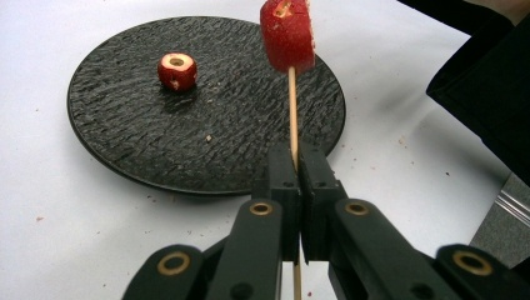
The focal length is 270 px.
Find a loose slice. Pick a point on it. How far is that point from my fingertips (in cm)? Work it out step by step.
Where the fingertips would meet: at (288, 168), depth ≈ 11.4 cm
Loose slice: at (176, 70), depth ≈ 20.9 cm
Forward = object depth − fingertip depth = 20.9 − 11.4 = 9.5 cm
Right of the fingertips ≈ -7.8 cm
Down from the fingertips ≈ -6.9 cm
Total distance = √(forward² + right² + down²) = √(9.5² + (-7.8)² + (-6.9)²) = 14.1 cm
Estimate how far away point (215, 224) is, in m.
0.165
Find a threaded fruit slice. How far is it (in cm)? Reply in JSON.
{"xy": [288, 34], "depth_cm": 9.0}
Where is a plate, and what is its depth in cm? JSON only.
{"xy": [125, 136], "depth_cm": 17.6}
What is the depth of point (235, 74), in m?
0.246
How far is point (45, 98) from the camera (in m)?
0.209
